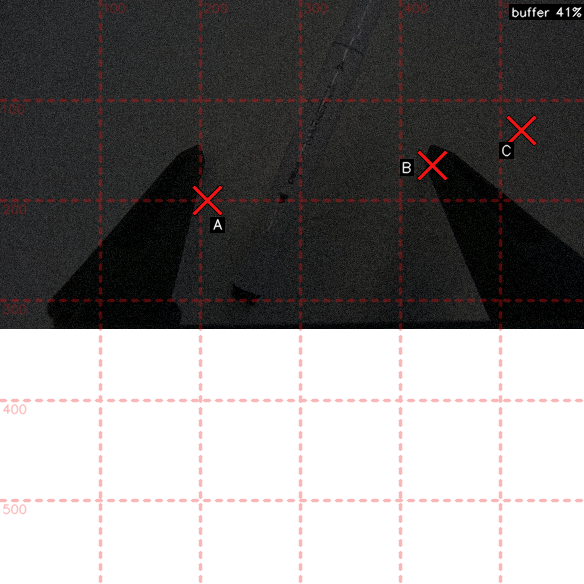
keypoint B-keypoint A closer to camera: keypoint B
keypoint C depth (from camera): 141 millimetres
